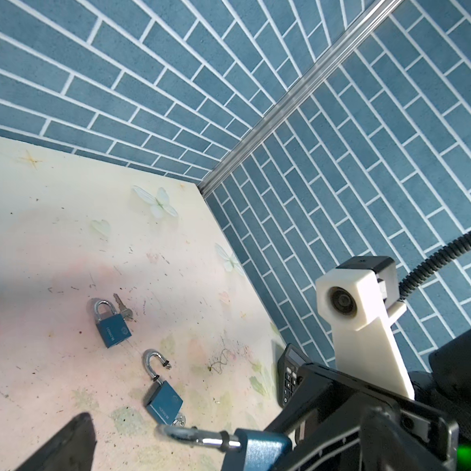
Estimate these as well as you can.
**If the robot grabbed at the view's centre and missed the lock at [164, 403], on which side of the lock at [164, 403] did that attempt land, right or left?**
Right.

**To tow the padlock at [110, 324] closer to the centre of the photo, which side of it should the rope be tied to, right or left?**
Right.

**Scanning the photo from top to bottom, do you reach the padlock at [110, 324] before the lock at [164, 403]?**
Yes.

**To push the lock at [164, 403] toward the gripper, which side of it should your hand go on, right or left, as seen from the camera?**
Left.

